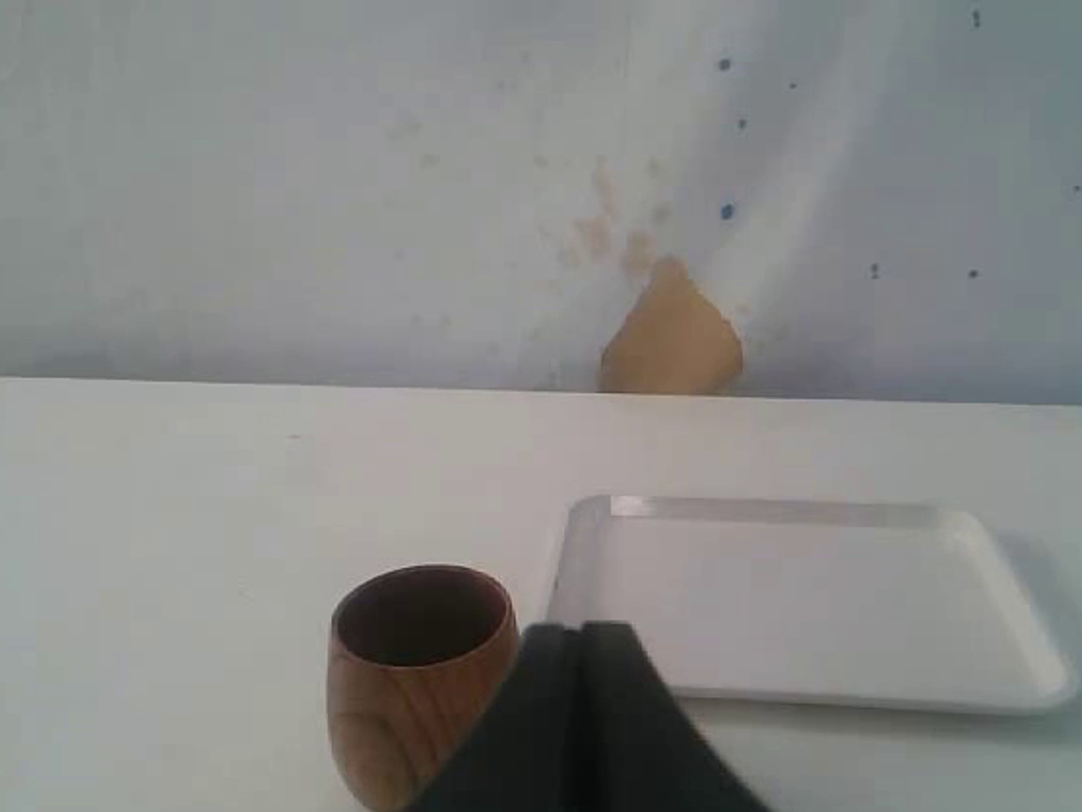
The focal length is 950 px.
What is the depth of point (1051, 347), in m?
0.732
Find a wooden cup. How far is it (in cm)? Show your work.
Location: (419, 679)
Opposite edges: (337, 764), (473, 570)
Span in pixels = sqrt((473 - 337)**2 + (764 - 570)**2) = 237 px
True span ~ 8.6 cm
Depth = focal length * true span / span in pixels = 950 * 8.6 / 237 = 34.5 cm
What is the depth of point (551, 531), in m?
0.549
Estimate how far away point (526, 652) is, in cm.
10.5
